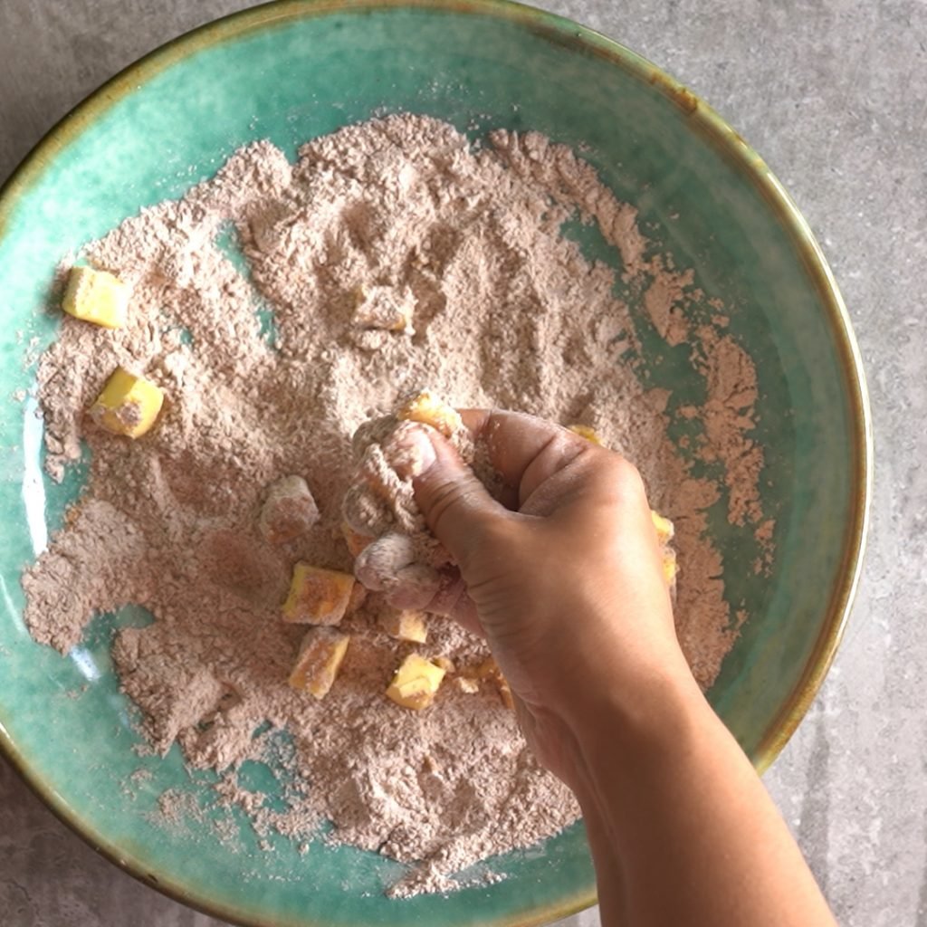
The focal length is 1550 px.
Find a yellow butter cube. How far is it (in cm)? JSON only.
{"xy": [127, 404], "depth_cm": 54.4}
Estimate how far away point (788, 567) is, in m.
0.58
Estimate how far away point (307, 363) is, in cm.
56.5
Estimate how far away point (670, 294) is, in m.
0.59
